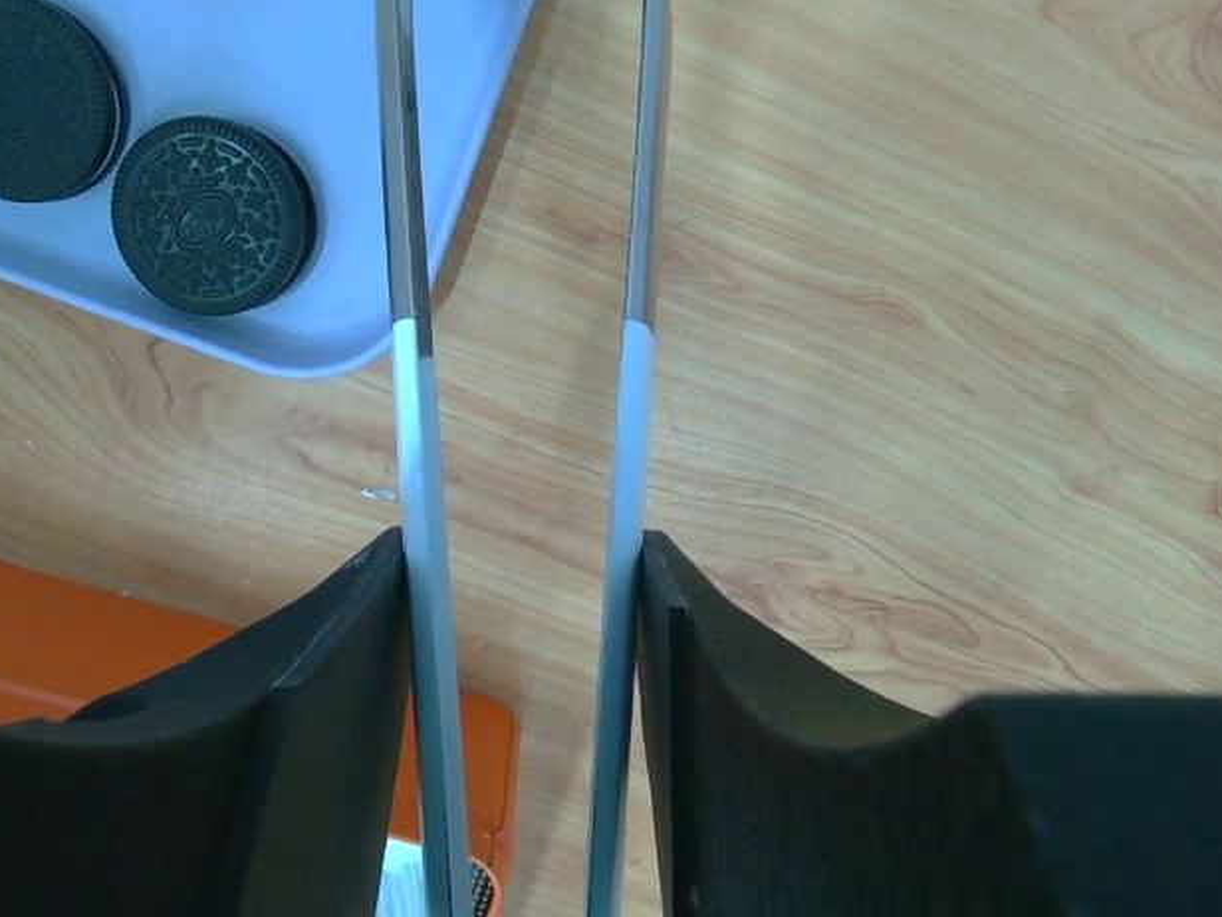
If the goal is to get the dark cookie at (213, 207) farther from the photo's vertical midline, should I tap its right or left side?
right
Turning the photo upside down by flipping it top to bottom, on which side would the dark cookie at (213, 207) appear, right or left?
left
